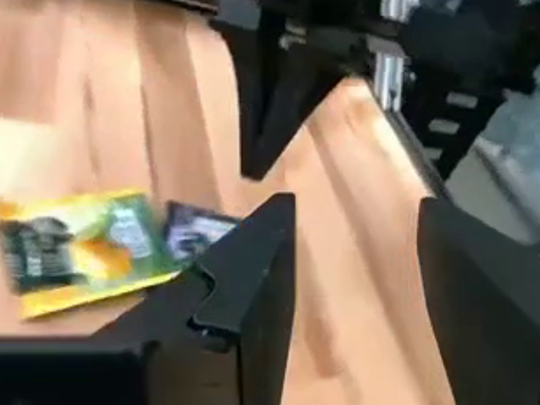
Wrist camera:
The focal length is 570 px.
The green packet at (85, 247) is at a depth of 0.279 m.
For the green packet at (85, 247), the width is 0.075 m.
